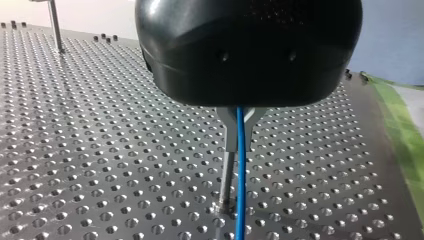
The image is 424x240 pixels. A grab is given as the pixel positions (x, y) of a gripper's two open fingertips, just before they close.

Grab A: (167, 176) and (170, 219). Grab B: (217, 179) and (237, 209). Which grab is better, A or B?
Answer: B

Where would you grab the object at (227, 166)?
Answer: [[199, 192], [250, 194]]

